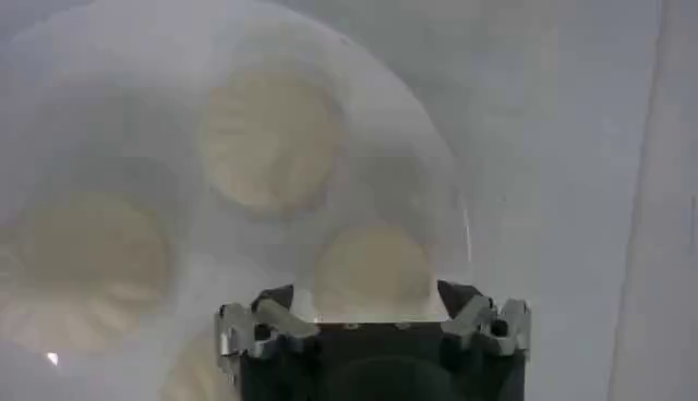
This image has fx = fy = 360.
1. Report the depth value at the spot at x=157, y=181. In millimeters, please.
around 203 mm
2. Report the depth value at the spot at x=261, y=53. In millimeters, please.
around 208 mm
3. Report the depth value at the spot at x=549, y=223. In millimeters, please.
around 292 mm
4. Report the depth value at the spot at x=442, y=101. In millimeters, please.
around 261 mm
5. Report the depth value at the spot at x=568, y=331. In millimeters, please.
around 303 mm
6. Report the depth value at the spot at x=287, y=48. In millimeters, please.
around 210 mm
